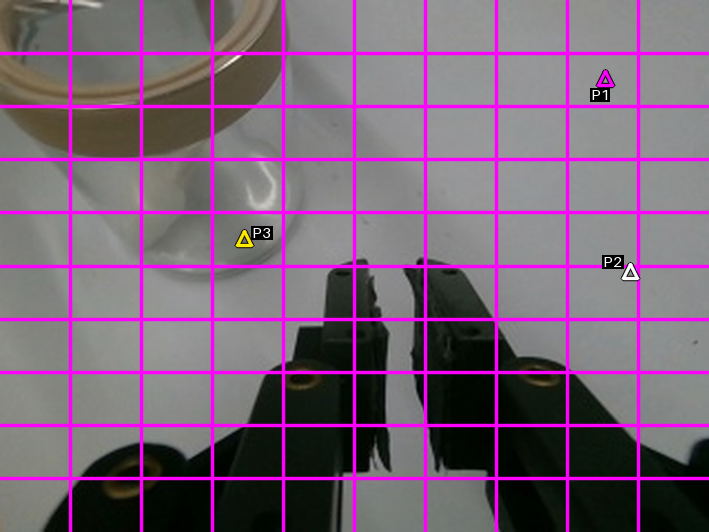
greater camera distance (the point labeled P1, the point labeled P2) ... the point labeled P1
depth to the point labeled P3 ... 0.195 m
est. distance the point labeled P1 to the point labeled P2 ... 0.106 m
